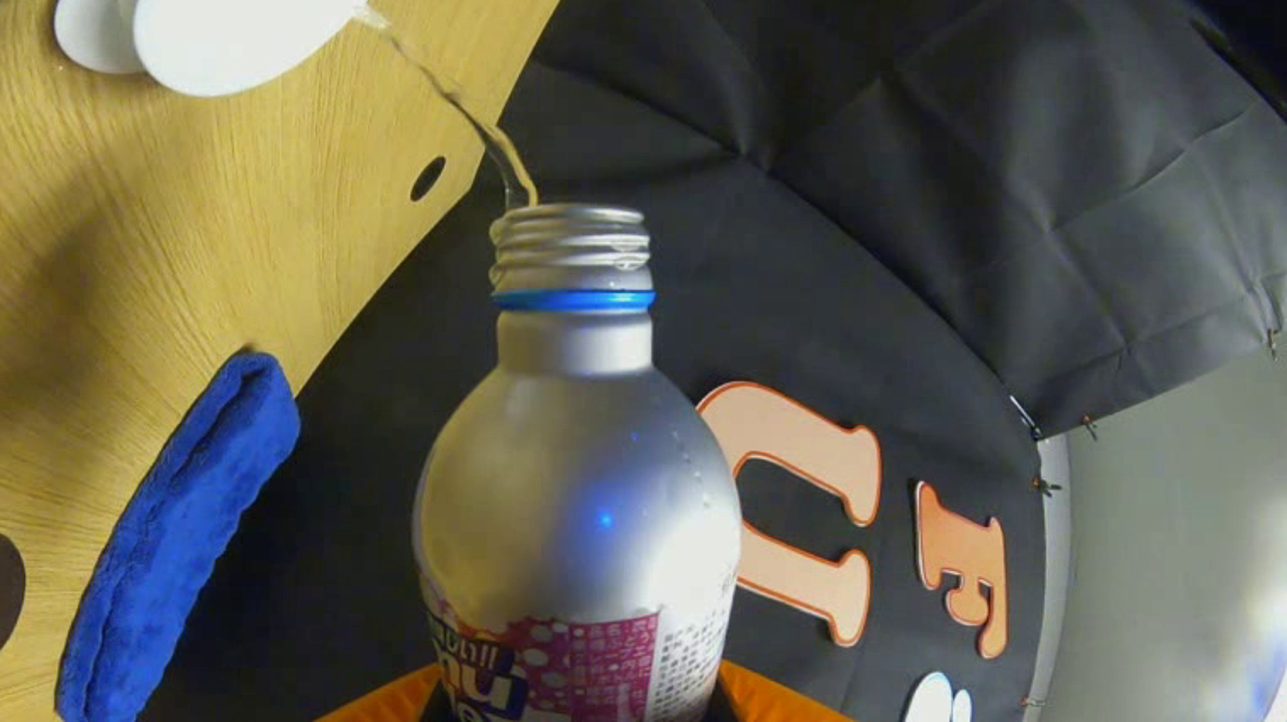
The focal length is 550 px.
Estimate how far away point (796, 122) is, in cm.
60.5
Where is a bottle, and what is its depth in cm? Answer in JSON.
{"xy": [579, 546], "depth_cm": 8.0}
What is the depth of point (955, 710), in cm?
58.2
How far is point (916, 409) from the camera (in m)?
0.748
